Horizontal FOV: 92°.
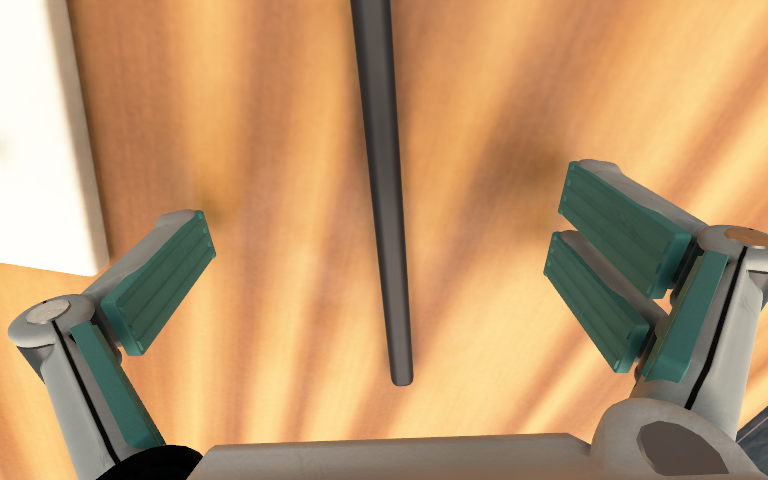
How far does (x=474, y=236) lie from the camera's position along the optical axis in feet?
0.481

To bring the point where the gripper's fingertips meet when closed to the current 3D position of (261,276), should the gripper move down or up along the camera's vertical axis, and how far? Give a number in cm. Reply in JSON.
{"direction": "down", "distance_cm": 2.0}

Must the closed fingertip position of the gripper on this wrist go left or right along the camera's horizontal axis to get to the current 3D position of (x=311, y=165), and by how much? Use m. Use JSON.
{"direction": "left", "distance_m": 0.025}

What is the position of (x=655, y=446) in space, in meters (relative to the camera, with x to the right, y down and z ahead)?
(0.029, 0.022, 0.039)

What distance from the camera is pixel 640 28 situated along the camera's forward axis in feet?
0.365

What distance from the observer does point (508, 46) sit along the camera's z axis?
0.370ft

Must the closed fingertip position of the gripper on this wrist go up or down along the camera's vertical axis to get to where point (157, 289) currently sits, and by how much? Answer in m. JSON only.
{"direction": "down", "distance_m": 0.018}

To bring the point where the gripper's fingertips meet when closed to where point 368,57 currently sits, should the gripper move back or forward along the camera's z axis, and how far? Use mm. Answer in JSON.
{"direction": "back", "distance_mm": 27}

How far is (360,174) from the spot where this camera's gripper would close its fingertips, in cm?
2.0

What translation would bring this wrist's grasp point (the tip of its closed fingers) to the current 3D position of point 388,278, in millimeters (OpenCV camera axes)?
(2, 19, 12)

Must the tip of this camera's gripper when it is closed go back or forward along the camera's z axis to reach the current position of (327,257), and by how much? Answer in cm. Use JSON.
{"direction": "forward", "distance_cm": 2.0}

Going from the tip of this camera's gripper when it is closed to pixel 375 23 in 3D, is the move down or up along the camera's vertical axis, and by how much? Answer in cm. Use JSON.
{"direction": "up", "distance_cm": 5.3}

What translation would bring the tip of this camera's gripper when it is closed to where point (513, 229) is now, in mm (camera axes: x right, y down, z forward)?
(51, 1, 15)

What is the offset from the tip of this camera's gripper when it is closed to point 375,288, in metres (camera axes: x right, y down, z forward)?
(-0.003, 0.025, 0.028)

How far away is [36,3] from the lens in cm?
9.5

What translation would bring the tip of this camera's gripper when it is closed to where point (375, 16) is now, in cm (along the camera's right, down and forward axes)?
(-0.2, -5.5, -3.2)

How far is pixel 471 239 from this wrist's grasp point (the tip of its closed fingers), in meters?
0.039

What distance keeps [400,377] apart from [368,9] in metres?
0.145
